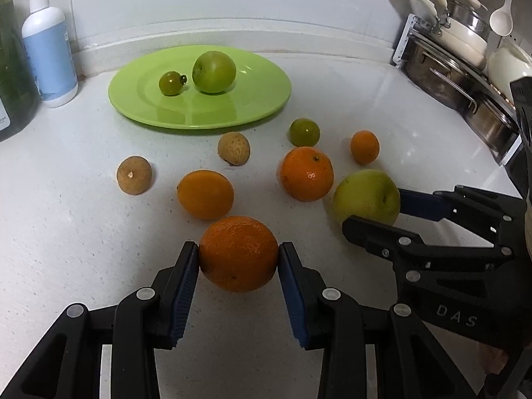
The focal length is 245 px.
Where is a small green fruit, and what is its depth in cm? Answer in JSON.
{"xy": [303, 132], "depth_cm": 21.5}
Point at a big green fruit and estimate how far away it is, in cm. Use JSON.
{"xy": [214, 72], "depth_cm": 24.0}
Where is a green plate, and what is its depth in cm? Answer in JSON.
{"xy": [260, 103], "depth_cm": 25.0}
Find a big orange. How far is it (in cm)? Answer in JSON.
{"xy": [238, 253], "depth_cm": 10.3}
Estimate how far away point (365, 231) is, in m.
0.13
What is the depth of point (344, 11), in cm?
38.2
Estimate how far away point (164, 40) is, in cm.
31.8
